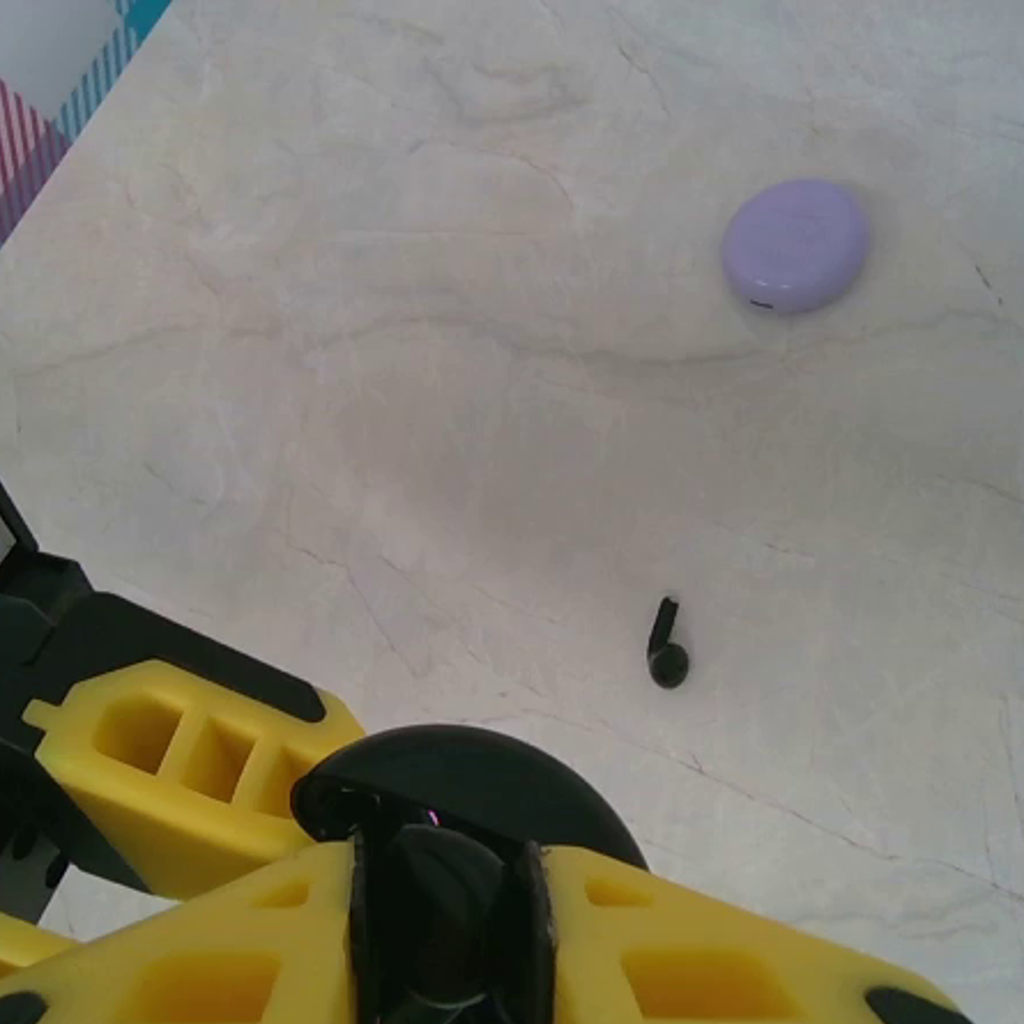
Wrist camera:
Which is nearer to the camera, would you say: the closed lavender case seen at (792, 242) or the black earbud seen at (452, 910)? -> The black earbud.
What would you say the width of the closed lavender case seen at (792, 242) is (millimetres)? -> 51 millimetres.
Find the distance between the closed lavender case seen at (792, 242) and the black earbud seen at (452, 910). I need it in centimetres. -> 30.3 centimetres.
